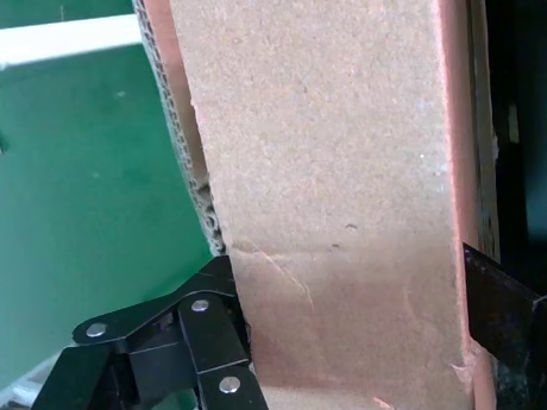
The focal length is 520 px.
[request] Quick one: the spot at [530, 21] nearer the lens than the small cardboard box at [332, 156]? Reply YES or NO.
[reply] NO
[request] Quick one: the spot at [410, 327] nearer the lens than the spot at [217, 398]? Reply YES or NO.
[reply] NO
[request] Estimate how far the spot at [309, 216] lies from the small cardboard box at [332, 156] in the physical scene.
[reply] approximately 1.5cm
